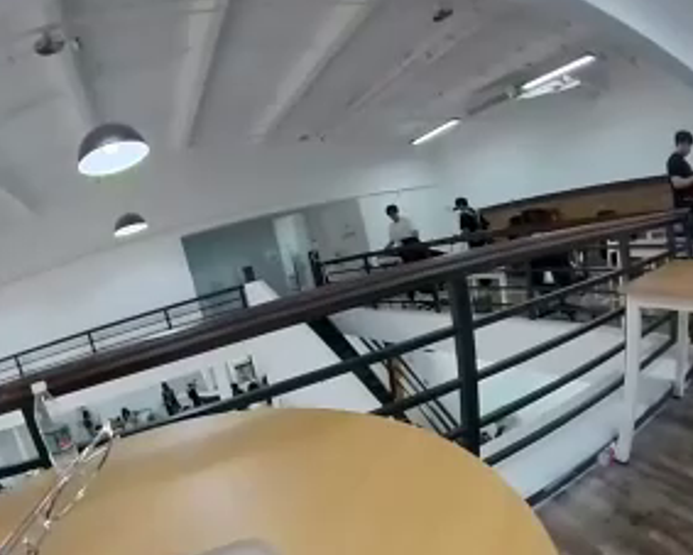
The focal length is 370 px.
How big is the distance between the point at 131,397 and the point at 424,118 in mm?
7085

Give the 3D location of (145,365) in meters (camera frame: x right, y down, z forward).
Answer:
(-0.487, 0.207, 0.808)

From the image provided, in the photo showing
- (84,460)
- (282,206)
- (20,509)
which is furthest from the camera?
(282,206)

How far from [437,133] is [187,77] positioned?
4.905m

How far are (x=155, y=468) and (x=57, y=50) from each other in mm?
2650

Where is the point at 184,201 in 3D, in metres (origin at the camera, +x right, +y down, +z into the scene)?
(-2.502, -1.343, 5.775)

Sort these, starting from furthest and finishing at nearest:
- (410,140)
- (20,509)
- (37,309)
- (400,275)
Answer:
(410,140), (37,309), (400,275), (20,509)

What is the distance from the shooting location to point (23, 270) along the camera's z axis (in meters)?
4.378

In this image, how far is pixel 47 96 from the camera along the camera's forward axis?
2961 millimetres

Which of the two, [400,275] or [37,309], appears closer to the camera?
[400,275]

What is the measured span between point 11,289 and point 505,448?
21.165 ft

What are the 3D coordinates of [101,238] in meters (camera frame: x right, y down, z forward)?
(-3.713, -0.821, 5.071)

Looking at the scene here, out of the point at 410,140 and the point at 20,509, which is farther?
the point at 410,140

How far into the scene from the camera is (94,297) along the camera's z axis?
4.966 metres

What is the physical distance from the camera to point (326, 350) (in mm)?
4113

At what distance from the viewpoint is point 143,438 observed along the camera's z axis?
747 mm

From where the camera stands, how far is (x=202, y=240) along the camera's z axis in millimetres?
5937

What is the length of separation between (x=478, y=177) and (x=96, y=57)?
20.794 feet

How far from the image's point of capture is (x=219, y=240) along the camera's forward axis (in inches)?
239.58

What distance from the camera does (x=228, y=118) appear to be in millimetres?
5596

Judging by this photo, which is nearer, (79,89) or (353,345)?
(79,89)

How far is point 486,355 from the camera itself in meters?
3.824

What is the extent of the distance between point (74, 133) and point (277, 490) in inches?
198.99
